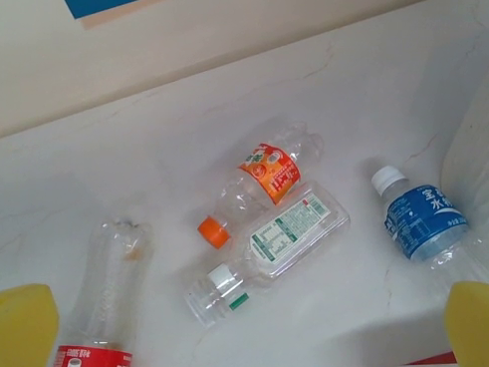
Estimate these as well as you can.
For an arm entering from the right edge of the camera's view, which of the white-label bottle near <268, 242> or the blue-label bottle near <417, 222> is first in line? the blue-label bottle
Scanning the image from left to right, would you reach the blue-label bottle near <417, 222> before or after the gripper? after
